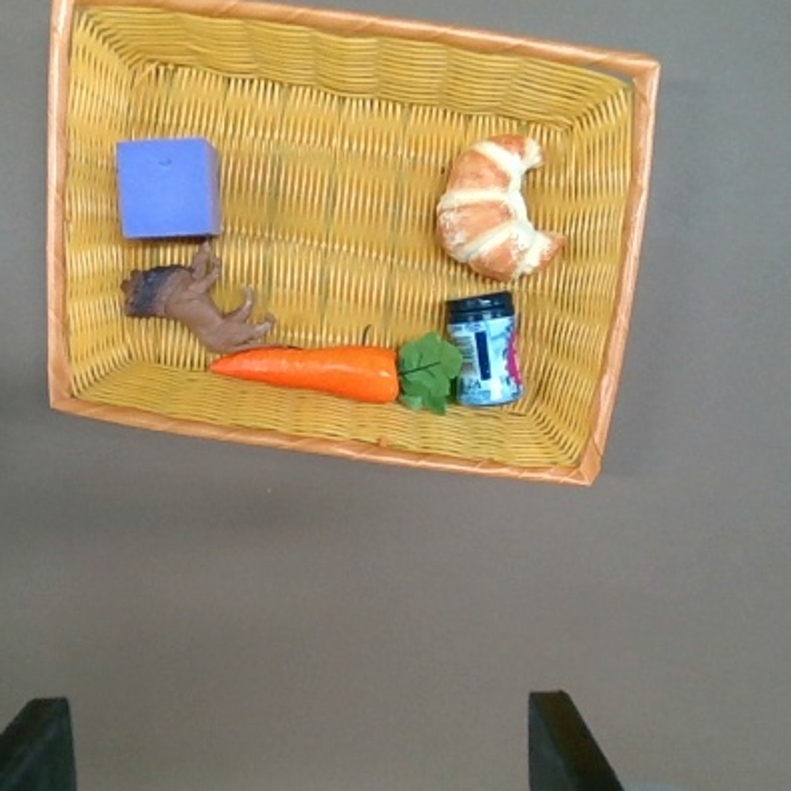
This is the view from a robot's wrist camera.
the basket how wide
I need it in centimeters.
Approximately 27.8 centimeters
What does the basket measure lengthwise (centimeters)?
Approximately 38.9 centimeters
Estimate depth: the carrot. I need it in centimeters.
Approximately 55.7 centimeters
